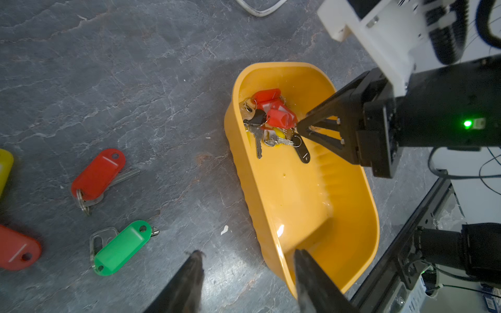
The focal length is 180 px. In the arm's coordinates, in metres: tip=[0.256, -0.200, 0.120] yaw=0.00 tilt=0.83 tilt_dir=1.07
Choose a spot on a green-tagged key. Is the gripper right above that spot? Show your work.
Green-tagged key: pixel (110, 259)
Where the gripper would land: (201, 229)
Offset right in the image ≈ -0.078 m
Offset up in the image ≈ -0.017 m
Image right, in the arm's axes = (cos(yaw), sin(yaw)) = (cos(0.00), sin(0.00)) = (1.000, 0.000)
Image up, in the arm's axes = (-sin(yaw), cos(yaw)) = (0.000, 1.000)
Move = offset right × image right + offset up × image up = -0.078 × (1.000, 0.000) + (-0.017) × (0.000, 1.000) = (-0.078, -0.017) m
New position = tip + move = (0.256, -0.200) + (-0.078, -0.017) = (0.178, -0.217) m
Distance to move = √((-0.078)² + (-0.017)²) = 0.080 m
Lined up (within 0.02 m)? 0.080 ≥ 0.02, so no
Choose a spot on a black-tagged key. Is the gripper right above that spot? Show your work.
Black-tagged key: pixel (300, 147)
Where the gripper would land: (201, 229)
Offset right in the image ≈ 0.143 m
Offset up in the image ≈ 0.105 m
Image right, in the arm's axes = (cos(yaw), sin(yaw)) = (cos(0.00), sin(0.00)) = (1.000, 0.000)
Image up, in the arm's axes = (-sin(yaw), cos(yaw)) = (0.000, 1.000)
Move = offset right × image right + offset up × image up = 0.143 × (1.000, 0.000) + 0.105 × (0.000, 1.000) = (0.143, 0.105) m
New position = tip + move = (0.256, -0.200) + (0.143, 0.105) = (0.399, -0.095) m
Distance to move = √(0.143² + 0.105²) = 0.177 m
Lined up (within 0.02 m)? 0.177 ≥ 0.02, so no
